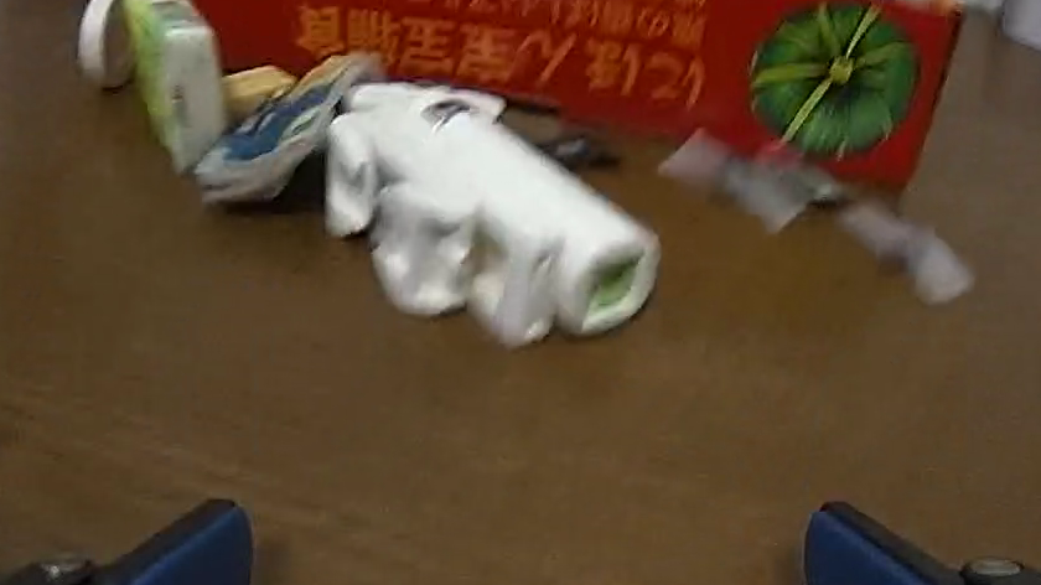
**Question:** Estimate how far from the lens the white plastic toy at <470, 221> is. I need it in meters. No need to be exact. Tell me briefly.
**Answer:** The white plastic toy at <470, 221> has a depth from the camera of 0.22 m.

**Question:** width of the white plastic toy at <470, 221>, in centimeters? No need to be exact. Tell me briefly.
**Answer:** The breadth of the white plastic toy at <470, 221> is about 6 cm.

